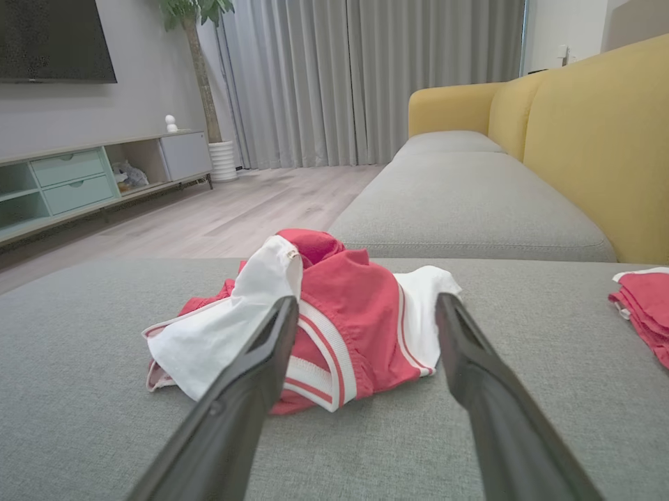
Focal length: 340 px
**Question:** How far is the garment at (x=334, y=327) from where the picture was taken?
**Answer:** roughly 22.5cm

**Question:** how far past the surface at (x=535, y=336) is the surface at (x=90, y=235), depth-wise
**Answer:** roughly 186.4cm

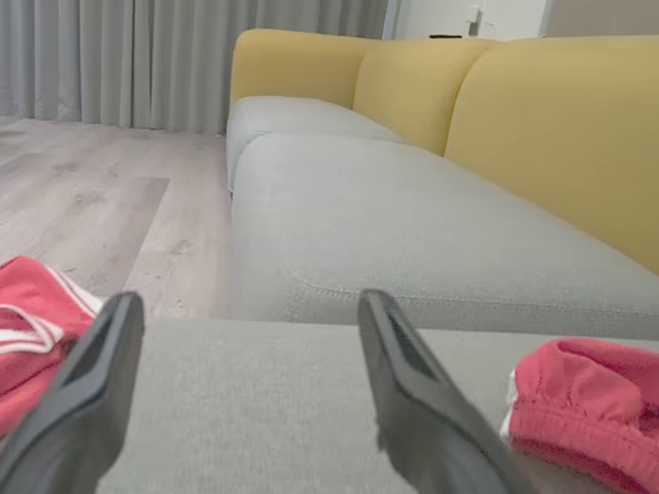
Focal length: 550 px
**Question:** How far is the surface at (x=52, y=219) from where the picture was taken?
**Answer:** roughly 164.6cm

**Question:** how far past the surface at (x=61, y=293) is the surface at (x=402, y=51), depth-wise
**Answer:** roughly 185.0cm

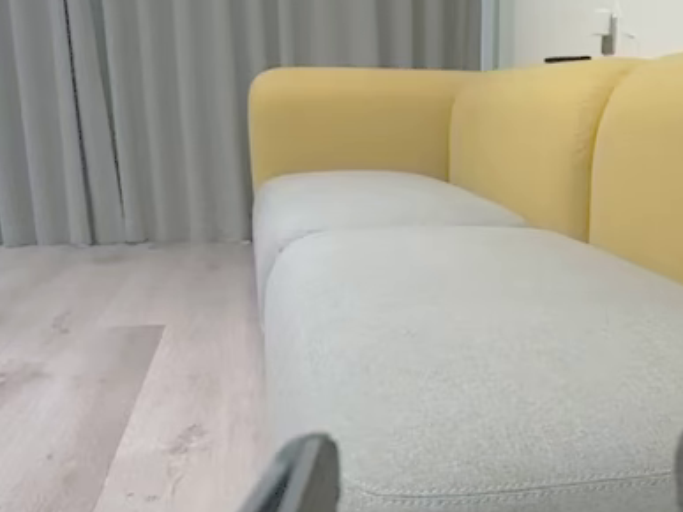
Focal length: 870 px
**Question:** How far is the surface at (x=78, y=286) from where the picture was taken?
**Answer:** roughly 279.8cm

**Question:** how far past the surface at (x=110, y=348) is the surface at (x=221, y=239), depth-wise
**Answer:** roughly 156.6cm

